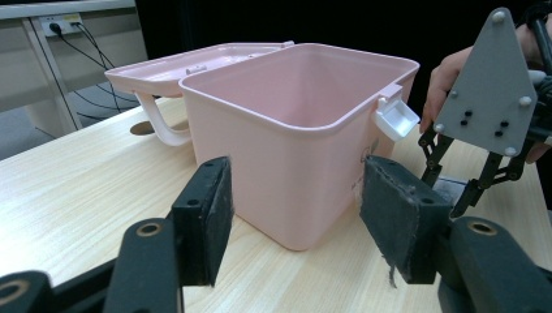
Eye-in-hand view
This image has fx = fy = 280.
- pixel (234, 179) depth estimate: 253 millimetres.
- viewer distance to the pink box seen at (293, 137): 182 millimetres.
- far object pixel (259, 196) vs pixel (365, 205): Pixel (259, 196).
- pixel (78, 167) camera range: 357 millimetres.
- pixel (139, 56) or pixel (520, 210) in front: Pixel (520, 210).
- distance camera to pixel (90, 85): 1408 millimetres.
- real distance the pink box seen at (293, 137) to pixel (259, 196): 78 millimetres.
